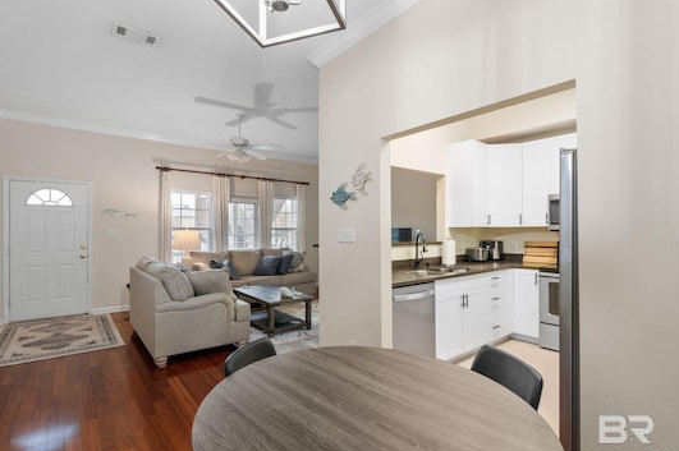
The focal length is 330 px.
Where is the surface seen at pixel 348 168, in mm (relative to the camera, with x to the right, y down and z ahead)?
(60, -477, 2759)

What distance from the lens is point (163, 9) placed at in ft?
7.66

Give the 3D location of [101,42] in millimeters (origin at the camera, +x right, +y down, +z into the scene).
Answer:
(-2049, -1568, 2704)

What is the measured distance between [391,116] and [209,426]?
215cm

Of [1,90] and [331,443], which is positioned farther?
[1,90]

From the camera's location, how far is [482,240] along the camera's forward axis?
4.65m

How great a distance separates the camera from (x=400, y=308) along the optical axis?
2.71 metres

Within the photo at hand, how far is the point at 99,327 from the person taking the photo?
411cm

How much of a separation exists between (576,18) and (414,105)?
35.4 inches

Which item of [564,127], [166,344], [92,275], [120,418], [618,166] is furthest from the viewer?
[92,275]

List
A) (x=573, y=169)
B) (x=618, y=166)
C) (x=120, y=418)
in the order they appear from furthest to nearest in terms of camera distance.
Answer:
(x=120, y=418)
(x=573, y=169)
(x=618, y=166)

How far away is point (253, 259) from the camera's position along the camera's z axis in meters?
6.04

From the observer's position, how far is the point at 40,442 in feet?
6.18

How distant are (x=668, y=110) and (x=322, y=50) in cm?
239

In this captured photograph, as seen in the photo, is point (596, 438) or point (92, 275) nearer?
point (596, 438)

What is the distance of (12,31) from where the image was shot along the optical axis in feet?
8.21

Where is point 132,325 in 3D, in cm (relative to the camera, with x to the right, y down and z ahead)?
(-265, 127, 402)

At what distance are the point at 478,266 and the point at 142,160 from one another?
5220 mm

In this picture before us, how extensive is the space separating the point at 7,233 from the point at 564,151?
20.1ft

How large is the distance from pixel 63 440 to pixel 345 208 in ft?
8.01

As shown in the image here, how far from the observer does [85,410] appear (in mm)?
2247

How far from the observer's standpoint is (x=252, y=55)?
2.98 m

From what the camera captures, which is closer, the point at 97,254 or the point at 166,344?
the point at 166,344
